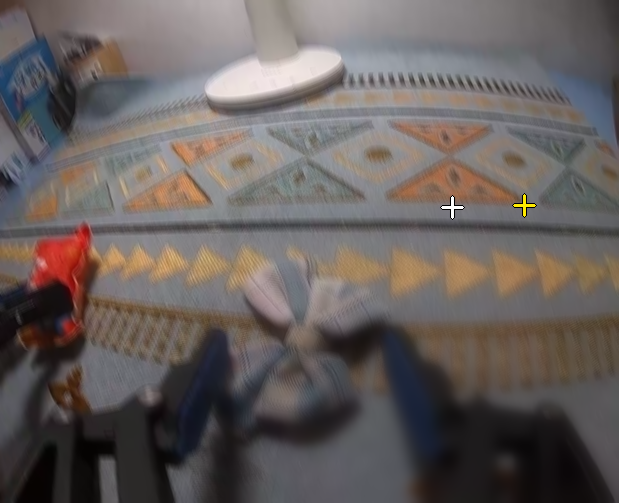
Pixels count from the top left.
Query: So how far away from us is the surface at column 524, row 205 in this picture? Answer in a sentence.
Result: In this image, the depth of the surface at column 524, row 205 is roughly 15.1 cm.
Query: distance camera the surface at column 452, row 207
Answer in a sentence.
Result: The camera is separated from the surface at column 452, row 207 by 15.9 cm.
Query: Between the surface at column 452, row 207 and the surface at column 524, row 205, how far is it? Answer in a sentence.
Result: The vector from the surface at column 524, row 205 to the surface at column 452, row 207 has a length of 4.7 cm.
